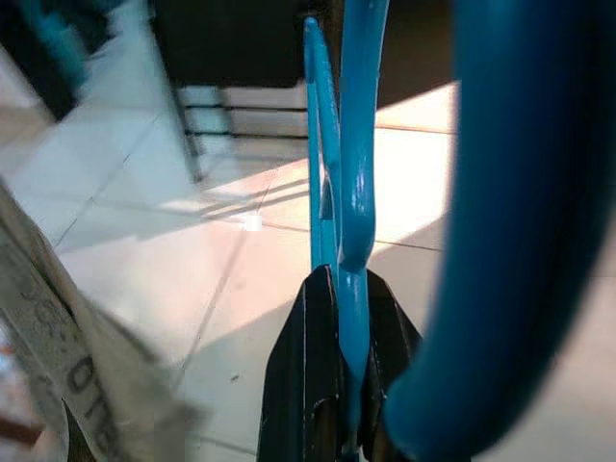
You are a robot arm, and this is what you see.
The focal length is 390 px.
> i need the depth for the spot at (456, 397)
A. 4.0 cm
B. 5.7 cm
B
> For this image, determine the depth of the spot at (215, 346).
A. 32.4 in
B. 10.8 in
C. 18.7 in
A
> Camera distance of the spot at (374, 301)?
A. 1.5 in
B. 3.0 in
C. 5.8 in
B
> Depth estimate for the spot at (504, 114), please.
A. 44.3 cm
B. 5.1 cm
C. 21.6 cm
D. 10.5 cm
B
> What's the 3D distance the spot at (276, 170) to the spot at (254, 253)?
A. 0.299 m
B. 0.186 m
A
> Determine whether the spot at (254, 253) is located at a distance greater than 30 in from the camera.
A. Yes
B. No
A
